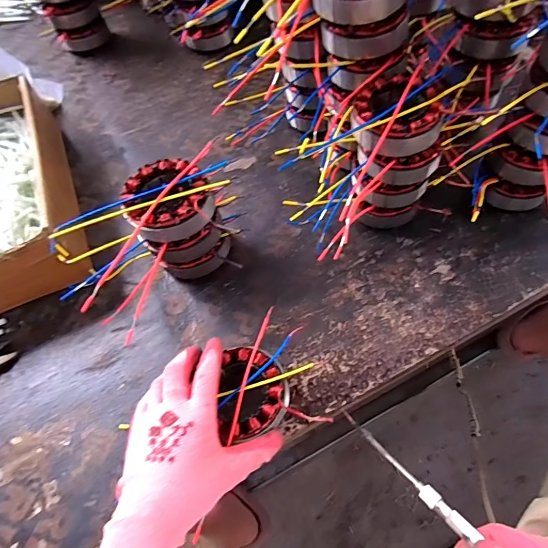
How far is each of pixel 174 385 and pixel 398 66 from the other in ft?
1.28

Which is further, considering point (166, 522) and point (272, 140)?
point (272, 140)

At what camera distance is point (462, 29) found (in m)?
0.41

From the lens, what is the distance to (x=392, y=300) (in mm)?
421

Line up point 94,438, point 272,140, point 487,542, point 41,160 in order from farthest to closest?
1. point 272,140
2. point 41,160
3. point 94,438
4. point 487,542

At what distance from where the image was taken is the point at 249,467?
0.32 m

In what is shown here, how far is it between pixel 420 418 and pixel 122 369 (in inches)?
27.84

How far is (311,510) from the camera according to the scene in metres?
0.81

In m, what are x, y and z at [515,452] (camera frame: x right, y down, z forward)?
(0.522, 0.387, 0.772)

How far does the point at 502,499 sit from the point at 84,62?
3.862ft

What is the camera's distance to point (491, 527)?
0.28m

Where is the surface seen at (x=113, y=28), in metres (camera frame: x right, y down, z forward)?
(-0.294, -0.461, 0.781)

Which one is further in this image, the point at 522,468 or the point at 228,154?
the point at 522,468

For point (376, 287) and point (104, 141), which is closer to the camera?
point (376, 287)

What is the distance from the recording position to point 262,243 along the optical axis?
48.7 centimetres

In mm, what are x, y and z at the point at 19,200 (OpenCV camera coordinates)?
(-283, -82, 477)

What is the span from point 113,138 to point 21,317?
0.30 m

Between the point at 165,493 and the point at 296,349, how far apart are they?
7.15 inches

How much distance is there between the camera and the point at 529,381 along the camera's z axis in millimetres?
804

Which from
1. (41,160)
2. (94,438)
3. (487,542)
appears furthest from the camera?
(41,160)

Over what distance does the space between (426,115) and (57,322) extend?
1.486 feet

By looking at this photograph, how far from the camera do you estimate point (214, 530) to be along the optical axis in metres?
0.62

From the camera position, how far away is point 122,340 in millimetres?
450
